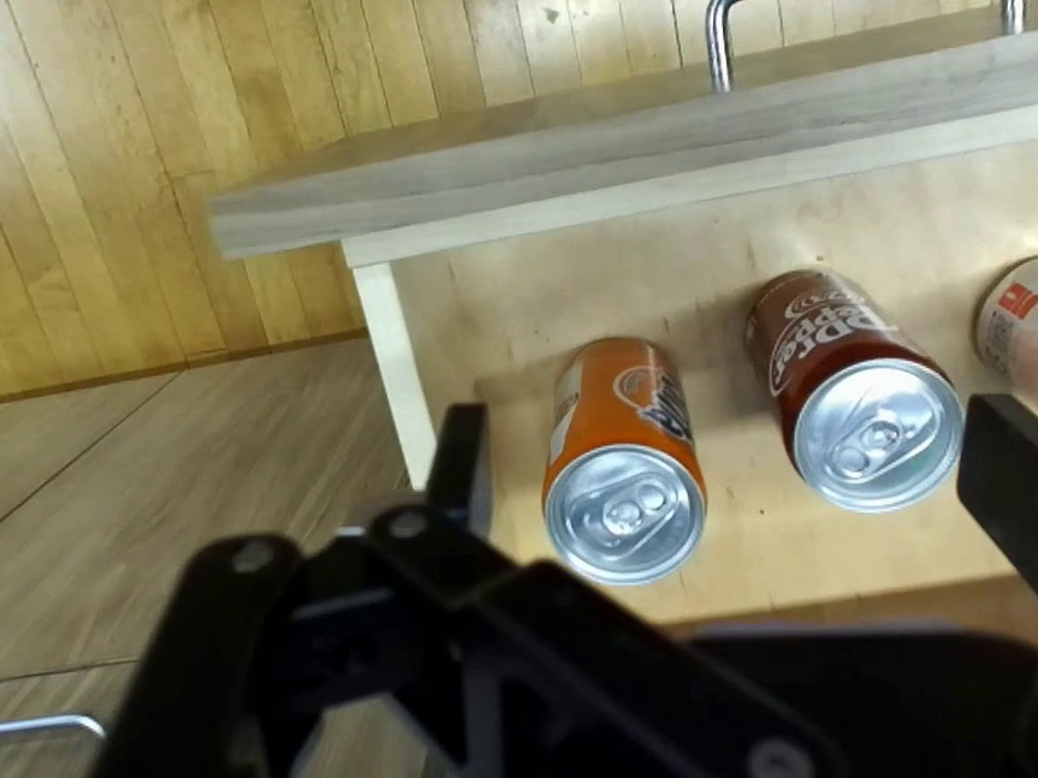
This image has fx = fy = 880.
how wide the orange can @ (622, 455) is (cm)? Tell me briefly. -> The width of the orange can @ (622, 455) is 5.0cm.
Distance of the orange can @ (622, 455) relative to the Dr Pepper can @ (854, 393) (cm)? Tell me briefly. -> From the Dr Pepper can @ (854, 393) to the orange can @ (622, 455) it is 7.6cm.
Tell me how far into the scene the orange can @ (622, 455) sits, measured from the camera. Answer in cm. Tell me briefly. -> The camera sees the orange can @ (622, 455) at a depth of 28.7cm.
